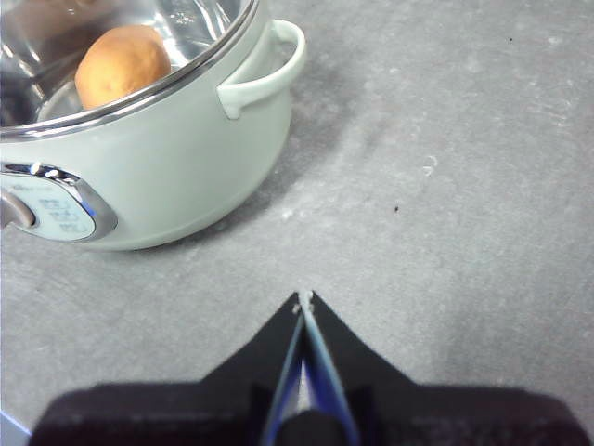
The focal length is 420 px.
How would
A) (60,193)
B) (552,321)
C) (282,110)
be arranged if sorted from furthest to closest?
(282,110), (552,321), (60,193)

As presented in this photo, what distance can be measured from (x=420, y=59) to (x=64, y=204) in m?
0.346

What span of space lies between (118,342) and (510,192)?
310 millimetres

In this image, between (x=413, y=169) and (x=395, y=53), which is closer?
(x=413, y=169)

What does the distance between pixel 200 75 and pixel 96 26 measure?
0.698 ft

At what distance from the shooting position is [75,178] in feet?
0.797

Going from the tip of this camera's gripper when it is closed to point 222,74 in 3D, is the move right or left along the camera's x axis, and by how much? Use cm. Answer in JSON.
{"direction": "left", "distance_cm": 4.8}

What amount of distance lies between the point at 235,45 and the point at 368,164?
6.08 inches

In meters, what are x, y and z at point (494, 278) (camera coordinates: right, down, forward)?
(0.129, 0.039, 0.286)

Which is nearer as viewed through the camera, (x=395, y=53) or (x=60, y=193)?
(x=60, y=193)

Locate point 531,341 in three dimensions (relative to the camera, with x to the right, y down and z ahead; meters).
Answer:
(0.141, 0.074, 0.261)

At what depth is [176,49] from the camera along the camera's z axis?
15.15 inches

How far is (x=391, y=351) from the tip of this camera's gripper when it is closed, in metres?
0.156

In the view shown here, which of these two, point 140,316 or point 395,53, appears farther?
point 395,53

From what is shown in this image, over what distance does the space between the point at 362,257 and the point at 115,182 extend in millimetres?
173

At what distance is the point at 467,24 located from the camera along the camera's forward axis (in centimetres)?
44.4

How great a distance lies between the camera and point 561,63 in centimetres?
39.3

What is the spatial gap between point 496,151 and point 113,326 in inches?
12.85

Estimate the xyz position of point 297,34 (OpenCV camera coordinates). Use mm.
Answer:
(-4, -117, 263)

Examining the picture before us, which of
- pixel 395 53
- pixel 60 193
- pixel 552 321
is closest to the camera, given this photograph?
pixel 60 193

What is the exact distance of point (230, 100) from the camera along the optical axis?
0.251 metres

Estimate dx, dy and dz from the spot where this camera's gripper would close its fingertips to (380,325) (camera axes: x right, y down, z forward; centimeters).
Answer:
(5.1, 4.3, 14.5)

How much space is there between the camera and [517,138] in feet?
1.150

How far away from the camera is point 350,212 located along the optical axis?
0.332m

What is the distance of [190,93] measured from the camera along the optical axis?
23.6 cm

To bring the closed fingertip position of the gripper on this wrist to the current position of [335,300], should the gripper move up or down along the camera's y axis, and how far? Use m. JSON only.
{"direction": "down", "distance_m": 0.029}

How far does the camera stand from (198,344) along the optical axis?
0.945ft
